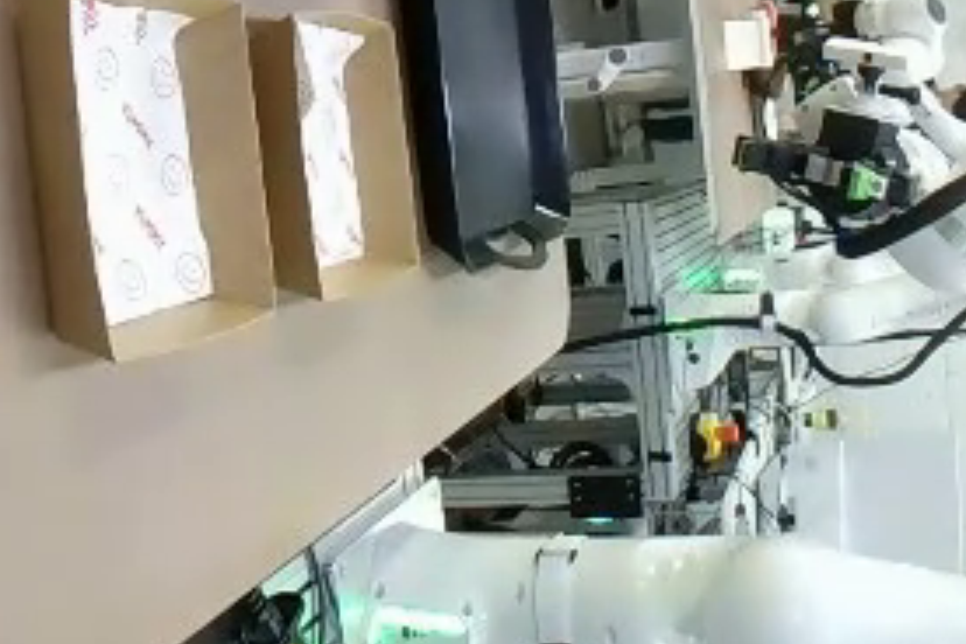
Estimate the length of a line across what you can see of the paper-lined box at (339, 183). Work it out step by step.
Physical size ~ 15.3 cm
Edge pixels: (319, 16), (353, 290)
Apparent size = sqrt((353 - 319)**2 + (290 - 16)**2) = 276 px
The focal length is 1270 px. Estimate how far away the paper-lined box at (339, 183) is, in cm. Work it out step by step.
Depth = focal length * physical size / apparent size = 1270 * 15.3 / 276 = 70.4 cm
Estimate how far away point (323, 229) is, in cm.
68.3
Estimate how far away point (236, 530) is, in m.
0.582
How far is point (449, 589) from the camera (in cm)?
104.8
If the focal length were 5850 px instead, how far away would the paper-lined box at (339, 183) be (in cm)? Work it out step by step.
Depth = focal length * physical size / apparent size = 5850 * 15.3 / 276 = 324.3 cm
